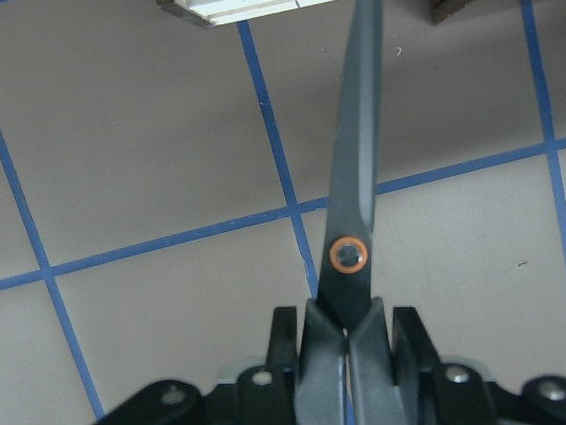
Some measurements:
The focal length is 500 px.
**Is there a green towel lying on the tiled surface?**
No, there isn't one.

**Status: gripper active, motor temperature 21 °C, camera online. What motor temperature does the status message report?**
The motor temperature is 21 °C.

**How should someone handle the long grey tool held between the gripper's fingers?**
Carefully, away from any sharp edges.

**Checking: how far is pixel (173,145) from the dark blades at (351,177)?**
32 cm

**i need the depth for pixel (377,60)**
14 cm

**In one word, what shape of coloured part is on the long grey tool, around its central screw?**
Ring

